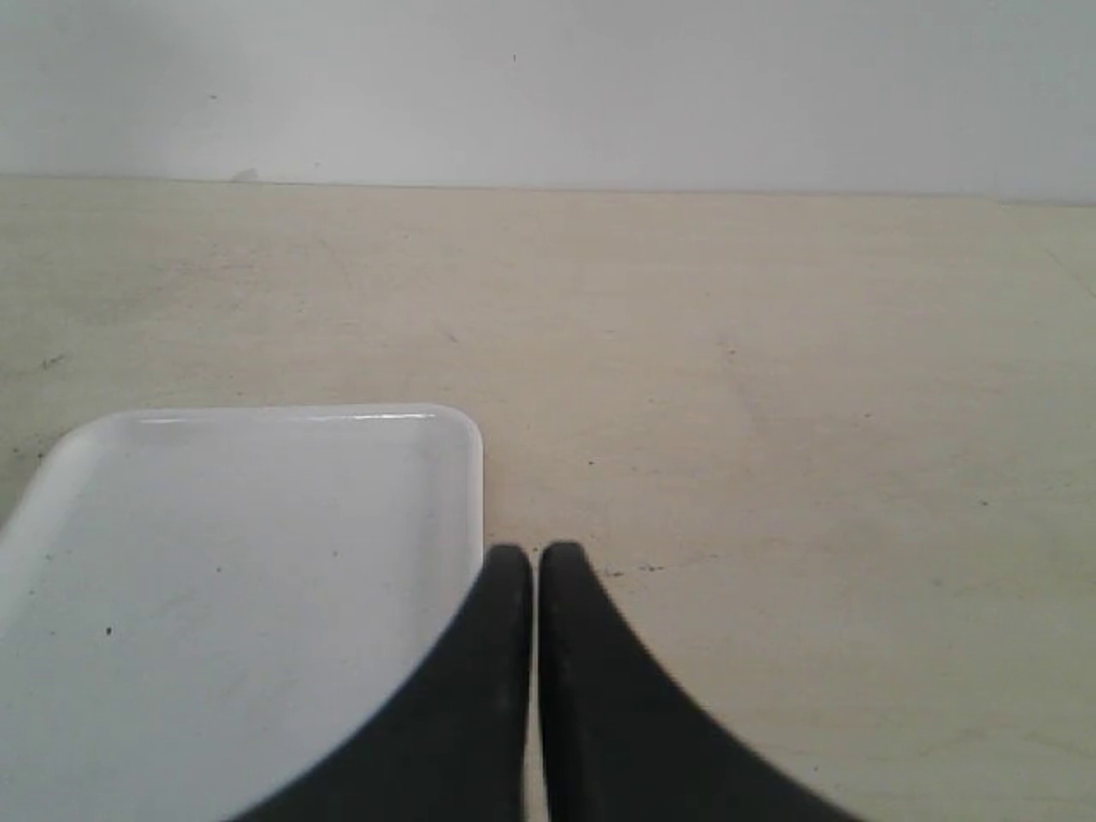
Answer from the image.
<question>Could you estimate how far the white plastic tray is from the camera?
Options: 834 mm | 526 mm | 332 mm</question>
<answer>332 mm</answer>
